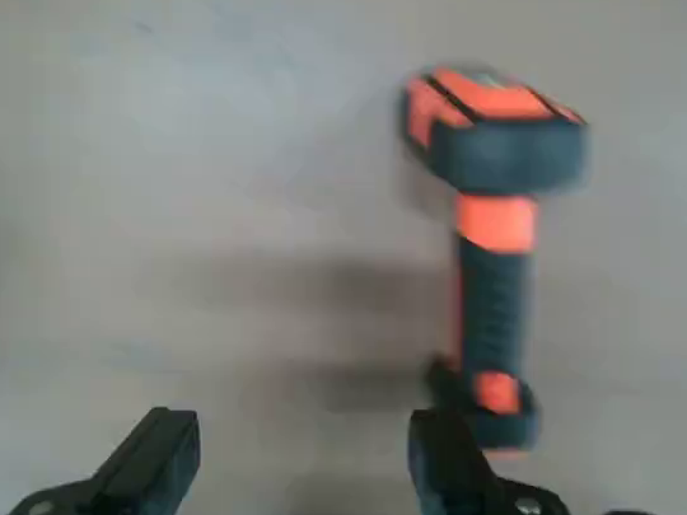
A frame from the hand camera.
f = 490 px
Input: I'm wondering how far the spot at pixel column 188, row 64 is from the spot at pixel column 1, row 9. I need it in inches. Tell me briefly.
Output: My estimate is 4.0 inches.
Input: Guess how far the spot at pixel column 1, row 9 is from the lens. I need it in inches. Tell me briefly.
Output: 10.4 inches, roughly.
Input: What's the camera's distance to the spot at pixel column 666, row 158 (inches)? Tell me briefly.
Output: 11.5 inches.
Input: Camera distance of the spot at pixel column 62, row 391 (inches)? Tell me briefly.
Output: About 11.6 inches from the camera.
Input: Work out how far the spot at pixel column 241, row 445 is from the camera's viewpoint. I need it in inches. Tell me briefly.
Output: It's roughly 12.0 inches from the lens.
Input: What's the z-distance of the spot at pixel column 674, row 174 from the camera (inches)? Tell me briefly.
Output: The depth is 11.5 inches.
